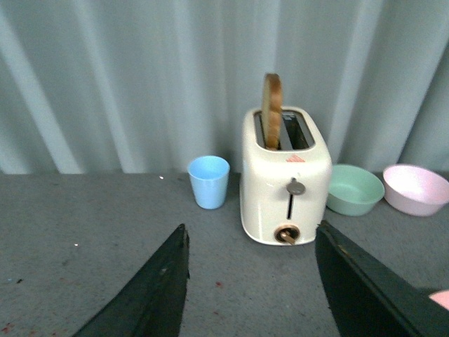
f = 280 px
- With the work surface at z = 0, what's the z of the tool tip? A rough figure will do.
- Around 30 cm.
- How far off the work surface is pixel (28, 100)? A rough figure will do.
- Around 19 cm.
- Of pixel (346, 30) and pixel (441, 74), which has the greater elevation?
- Pixel (346, 30).
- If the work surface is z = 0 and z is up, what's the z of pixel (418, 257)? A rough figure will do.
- Around 0 cm.
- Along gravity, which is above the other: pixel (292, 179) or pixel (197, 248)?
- Pixel (292, 179).
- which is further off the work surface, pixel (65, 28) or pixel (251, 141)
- Pixel (65, 28).
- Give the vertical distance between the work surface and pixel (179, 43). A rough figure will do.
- Around 29 cm.
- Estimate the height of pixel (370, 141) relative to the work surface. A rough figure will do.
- Around 9 cm.
